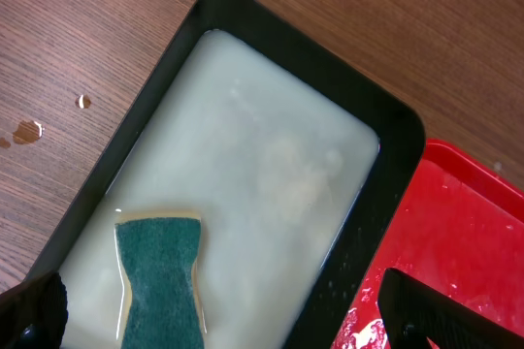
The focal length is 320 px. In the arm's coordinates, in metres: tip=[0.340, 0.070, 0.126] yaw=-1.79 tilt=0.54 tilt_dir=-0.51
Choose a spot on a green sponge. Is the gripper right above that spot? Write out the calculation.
Green sponge: pixel (158, 240)
Where the gripper would land: (192, 238)
Offset right in the picture ≈ -0.021 m
Offset up in the picture ≈ -0.001 m
Picture right, in the arm's axes = (cos(yaw), sin(yaw)) = (cos(-1.79), sin(-1.79)) = (-0.217, -0.976)
Picture up, in the arm's axes = (-sin(yaw), cos(yaw)) = (0.976, -0.217)
Move = offset right × picture right + offset up × picture up = -0.021 × (-0.217, -0.976) + (-0.001) × (0.976, -0.217) = (0.004, 0.021) m
Target = tip + move = (0.340, 0.070) + (0.004, 0.021) = (0.344, 0.091) m
Length of the move = √(0.004² + 0.021²) = 0.021 m
Lined up (within 0.02 m)? 0.021 ≥ 0.02, so no
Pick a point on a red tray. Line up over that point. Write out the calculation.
Red tray: pixel (458, 240)
Where the gripper would land: (192, 238)
Offset right in the picture ≈ 0.232 m
Offset up in the picture ≈ -0.009 m
Picture right, in the arm's axes = (cos(yaw), sin(yaw)) = (cos(-1.79), sin(-1.79)) = (-0.217, -0.976)
Picture up, in the arm's axes = (-sin(yaw), cos(yaw)) = (0.976, -0.217)
Move = offset right × picture right + offset up × picture up = 0.232 × (-0.217, -0.976) + (-0.009) × (0.976, -0.217) = (-0.059, -0.224) m
Target = tip + move = (0.340, 0.070) + (-0.059, -0.224) = (0.281, -0.154) m
Length of the move = √((-0.059)² + (-0.224)²) = 0.232 m
Lined up already (within 0.02 m)? 0.232 ≥ 0.02, so no
